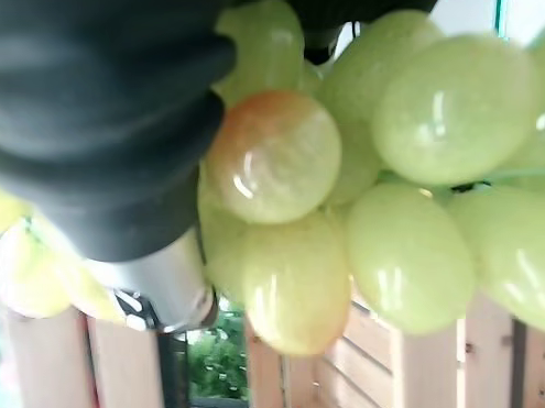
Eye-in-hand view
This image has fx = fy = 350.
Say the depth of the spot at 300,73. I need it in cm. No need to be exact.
9

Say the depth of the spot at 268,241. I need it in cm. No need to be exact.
8

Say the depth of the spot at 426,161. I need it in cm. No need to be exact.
7

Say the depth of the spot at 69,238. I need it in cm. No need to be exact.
6

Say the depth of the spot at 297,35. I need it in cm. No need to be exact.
8

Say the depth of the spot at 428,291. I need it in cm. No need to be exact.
7

